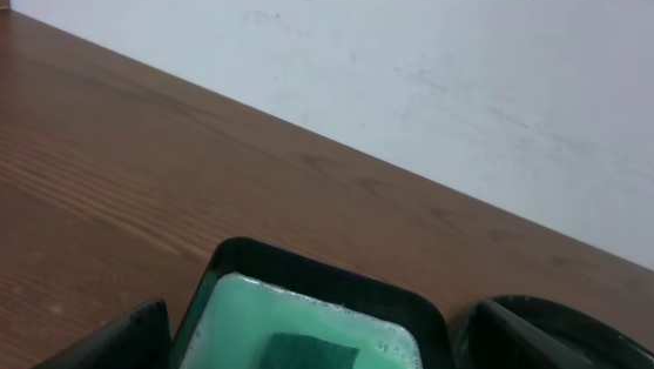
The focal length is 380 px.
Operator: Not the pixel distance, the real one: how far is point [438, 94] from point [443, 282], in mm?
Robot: 287 millimeters.
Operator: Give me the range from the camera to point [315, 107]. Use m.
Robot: 0.598 meters.
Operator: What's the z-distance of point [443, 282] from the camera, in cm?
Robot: 41.4 centimeters.
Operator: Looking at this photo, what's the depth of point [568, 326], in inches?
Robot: 16.0 inches.
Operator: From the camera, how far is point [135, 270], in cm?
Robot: 28.3 centimeters.
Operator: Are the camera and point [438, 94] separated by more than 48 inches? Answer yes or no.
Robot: No.
